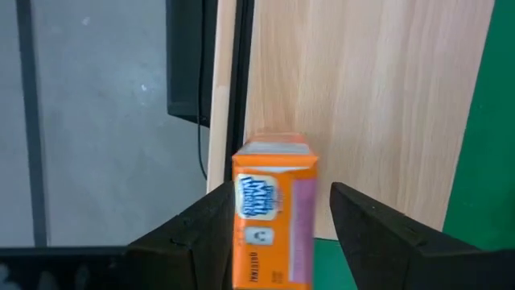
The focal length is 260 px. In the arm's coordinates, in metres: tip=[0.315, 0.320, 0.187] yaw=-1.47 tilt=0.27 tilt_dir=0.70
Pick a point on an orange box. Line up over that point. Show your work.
Orange box: at (274, 161)
Going straight down, the gripper lands at: (285, 186)
Gap right in the picture ≈ -0.005 m
Gap up in the picture ≈ 0.012 m
Picture right, in the arm's axes = (cos(yaw), sin(yaw)) = (cos(-1.47), sin(-1.47)) = (0.101, -0.995)
Picture up, in the arm's axes = (-sin(yaw), cos(yaw)) = (0.995, 0.101)
Move = gap right × picture right + gap up × picture up = -0.005 × (0.101, -0.995) + 0.012 × (0.995, 0.101) = (0.011, 0.006) m
New position = tip + move = (0.315, 0.320) + (0.011, 0.006) = (0.326, 0.326) m
Length of the move = √(0.011² + 0.006²) = 0.013 m
Lined up before moving (within 0.02 m)? 0.013 < 0.02, so yes
